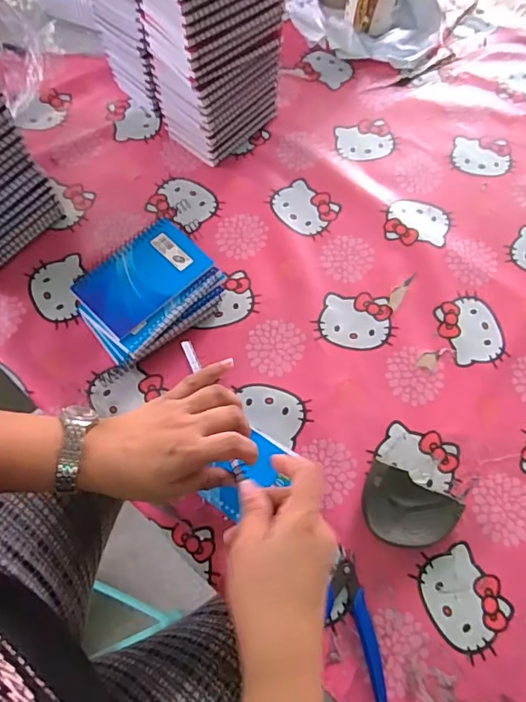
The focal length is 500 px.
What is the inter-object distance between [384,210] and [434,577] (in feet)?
1.39

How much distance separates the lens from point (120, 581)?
1.09m

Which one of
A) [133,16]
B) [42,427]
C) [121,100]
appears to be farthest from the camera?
[121,100]

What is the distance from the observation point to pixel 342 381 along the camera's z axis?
0.54 m

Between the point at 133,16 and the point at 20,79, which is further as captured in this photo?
the point at 20,79

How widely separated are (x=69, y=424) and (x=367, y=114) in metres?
0.58

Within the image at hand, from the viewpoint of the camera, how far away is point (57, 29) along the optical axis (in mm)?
744

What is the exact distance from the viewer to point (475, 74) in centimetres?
74.7

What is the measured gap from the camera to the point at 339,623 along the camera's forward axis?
1.459 feet

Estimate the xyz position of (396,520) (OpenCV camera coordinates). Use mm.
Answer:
(124, 158, 465)

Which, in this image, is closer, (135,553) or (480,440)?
(480,440)

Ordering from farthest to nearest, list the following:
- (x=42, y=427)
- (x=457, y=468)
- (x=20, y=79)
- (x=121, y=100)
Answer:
(x=121, y=100) > (x=20, y=79) > (x=457, y=468) > (x=42, y=427)

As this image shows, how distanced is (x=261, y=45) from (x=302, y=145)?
0.14m

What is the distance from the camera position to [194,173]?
65.0cm

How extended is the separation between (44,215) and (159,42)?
0.761 ft

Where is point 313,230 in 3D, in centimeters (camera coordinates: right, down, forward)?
(6.3, -14.9, 62.1)

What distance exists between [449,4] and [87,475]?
915 mm

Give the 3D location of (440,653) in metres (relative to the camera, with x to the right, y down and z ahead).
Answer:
(0.155, 0.264, 0.438)

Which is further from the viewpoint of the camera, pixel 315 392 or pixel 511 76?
pixel 511 76

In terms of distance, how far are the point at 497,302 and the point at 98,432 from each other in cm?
46.2

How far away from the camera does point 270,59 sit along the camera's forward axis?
0.60 meters

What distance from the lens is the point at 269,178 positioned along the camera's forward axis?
0.64m

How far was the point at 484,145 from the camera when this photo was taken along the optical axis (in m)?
0.69
